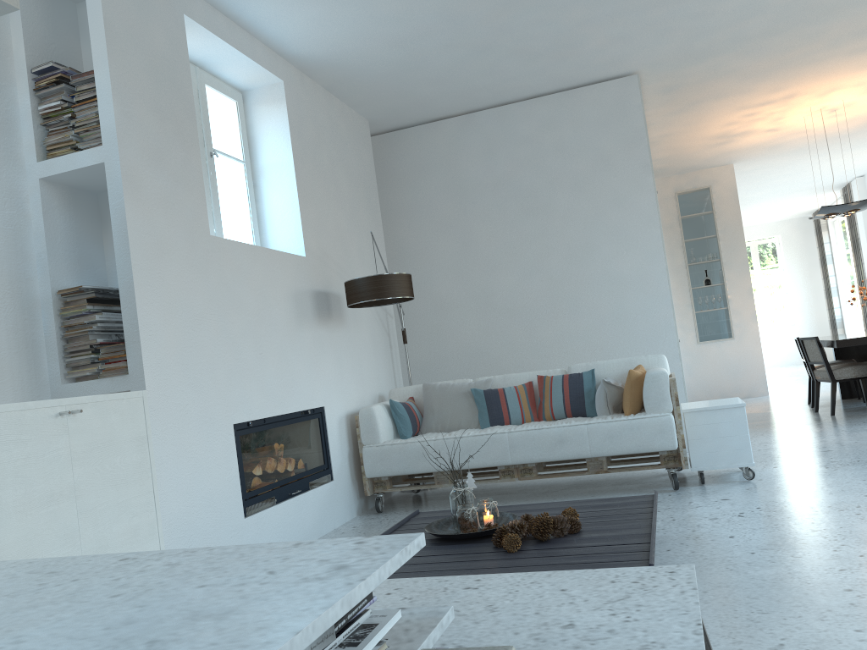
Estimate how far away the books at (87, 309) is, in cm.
364.8
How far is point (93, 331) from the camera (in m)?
3.63
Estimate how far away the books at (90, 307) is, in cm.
364.7
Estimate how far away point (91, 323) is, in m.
3.64
